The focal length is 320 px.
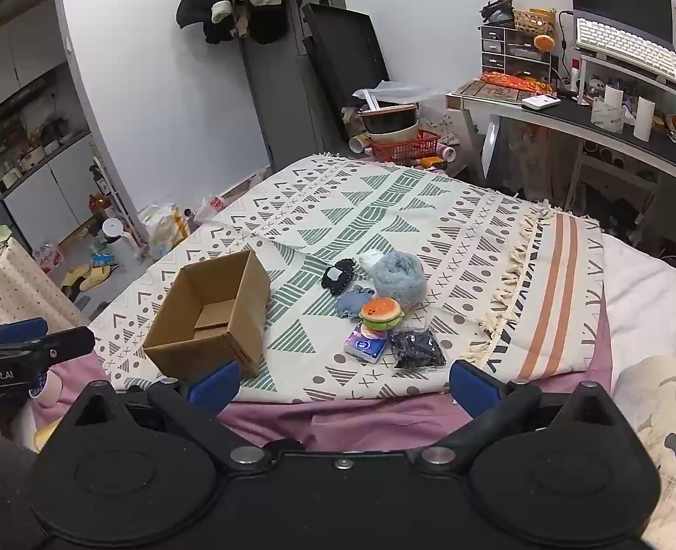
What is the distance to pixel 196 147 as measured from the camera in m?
1.561

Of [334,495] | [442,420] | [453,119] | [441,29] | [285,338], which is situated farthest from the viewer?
[441,29]

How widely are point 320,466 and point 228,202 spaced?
184.5 cm

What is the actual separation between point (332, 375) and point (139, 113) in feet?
5.122

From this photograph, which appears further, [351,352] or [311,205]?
[311,205]

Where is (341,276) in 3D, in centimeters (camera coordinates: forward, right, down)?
(54.6, 0.5, 0.2)

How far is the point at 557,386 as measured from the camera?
1.139 feet

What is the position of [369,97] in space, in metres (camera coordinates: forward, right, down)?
(0.901, 0.095, -0.550)

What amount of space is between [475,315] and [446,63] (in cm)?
98.5

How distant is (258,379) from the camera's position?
1.445 feet

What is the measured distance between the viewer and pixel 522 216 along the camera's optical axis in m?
0.611

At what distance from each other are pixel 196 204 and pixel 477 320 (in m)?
1.657

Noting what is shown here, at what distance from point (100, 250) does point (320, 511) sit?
208.4cm

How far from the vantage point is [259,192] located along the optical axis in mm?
897

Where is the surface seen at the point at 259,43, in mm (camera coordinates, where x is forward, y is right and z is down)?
(1294, -396, -1158)

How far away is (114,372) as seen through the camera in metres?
0.512

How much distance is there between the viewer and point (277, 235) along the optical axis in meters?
0.728

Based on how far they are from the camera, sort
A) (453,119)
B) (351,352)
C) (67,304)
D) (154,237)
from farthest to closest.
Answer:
(154,237) > (67,304) > (453,119) > (351,352)

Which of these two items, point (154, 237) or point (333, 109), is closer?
point (333, 109)

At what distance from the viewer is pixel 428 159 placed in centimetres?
86.5

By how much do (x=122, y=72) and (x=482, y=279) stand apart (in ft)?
5.512

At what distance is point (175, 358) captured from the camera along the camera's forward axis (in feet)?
1.332
